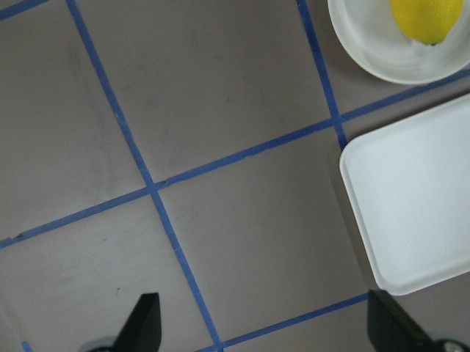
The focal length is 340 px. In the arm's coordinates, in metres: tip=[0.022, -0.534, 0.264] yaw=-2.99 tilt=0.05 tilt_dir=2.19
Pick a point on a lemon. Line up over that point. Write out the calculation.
Lemon: pixel (427, 21)
Where the gripper would land: (241, 188)
Gap right in the picture: about 0.184 m
Gap up in the picture: about 0.175 m
Picture right, in the arm's axes = (cos(yaw), sin(yaw)) = (cos(-2.99), sin(-2.99)) = (-0.989, -0.151)
Picture up, in the arm's axes = (-sin(yaw), cos(yaw)) = (0.151, -0.989)
Move = gap right * picture right + gap up * picture up = 0.184 * (-0.989, -0.151) + 0.175 * (0.151, -0.989) = (-0.156, -0.201) m
Goal = tip + move = (0.022, -0.534) + (-0.156, -0.201) = (-0.134, -0.735) m
Length of the move = sqrt((-0.156)^2 + (-0.201)^2) = 0.254 m
Lined up to begin with (within 0.02 m)? 0.254 >= 0.02, so no
